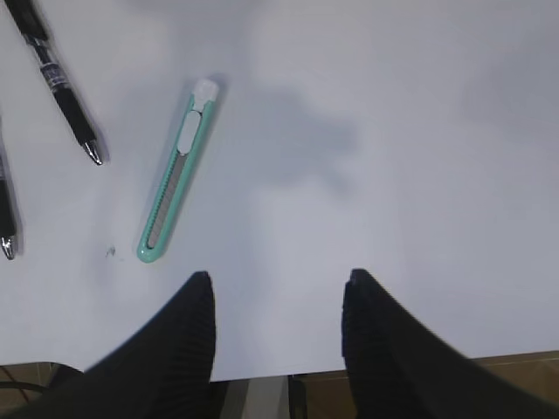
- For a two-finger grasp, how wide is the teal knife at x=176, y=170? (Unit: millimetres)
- around 16mm
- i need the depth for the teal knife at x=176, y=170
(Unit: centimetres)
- around 28.2cm
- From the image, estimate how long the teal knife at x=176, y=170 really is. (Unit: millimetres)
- around 127mm
